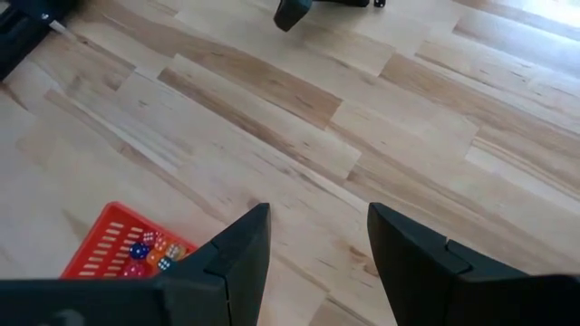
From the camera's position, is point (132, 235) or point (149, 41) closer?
point (132, 235)

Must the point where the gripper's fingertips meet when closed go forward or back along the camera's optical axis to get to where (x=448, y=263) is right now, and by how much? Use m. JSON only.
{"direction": "back", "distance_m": 0.047}

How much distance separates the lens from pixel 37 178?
36.9 cm

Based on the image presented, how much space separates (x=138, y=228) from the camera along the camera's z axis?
1.004 feet

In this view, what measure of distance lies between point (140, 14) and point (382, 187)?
0.424 metres

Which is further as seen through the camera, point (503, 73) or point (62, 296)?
point (503, 73)

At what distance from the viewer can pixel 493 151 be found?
29.0cm

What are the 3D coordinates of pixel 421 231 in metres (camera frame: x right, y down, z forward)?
(0.034, 0.019, 0.080)

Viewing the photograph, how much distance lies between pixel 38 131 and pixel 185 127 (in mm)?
218

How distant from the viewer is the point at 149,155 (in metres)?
0.353

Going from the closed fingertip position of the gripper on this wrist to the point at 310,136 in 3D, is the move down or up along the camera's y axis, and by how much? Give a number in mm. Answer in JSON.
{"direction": "up", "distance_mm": 48}

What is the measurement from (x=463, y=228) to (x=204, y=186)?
26.7cm

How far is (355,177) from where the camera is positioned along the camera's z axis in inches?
11.98

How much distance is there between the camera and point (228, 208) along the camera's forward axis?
0.315 m

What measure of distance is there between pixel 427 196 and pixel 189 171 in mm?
256

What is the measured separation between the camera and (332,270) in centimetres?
28.0

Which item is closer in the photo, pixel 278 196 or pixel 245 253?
pixel 245 253

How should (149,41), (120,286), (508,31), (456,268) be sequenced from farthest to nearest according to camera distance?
(149,41), (508,31), (456,268), (120,286)

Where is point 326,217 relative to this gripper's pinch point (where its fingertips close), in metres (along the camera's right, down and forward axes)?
(0.020, 0.036, 0.187)

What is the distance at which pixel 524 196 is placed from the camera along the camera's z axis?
27.3cm

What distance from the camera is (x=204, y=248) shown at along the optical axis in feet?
0.232

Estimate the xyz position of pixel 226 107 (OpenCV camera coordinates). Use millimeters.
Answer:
(-85, -68, 357)

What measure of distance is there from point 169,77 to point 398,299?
39.1cm

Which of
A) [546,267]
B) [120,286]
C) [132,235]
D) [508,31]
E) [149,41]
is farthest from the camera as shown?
[149,41]

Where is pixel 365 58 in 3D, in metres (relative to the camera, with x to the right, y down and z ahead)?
(0.081, -0.124, 0.347)

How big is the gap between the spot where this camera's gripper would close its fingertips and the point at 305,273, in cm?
19.4

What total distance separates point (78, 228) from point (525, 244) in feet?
1.519
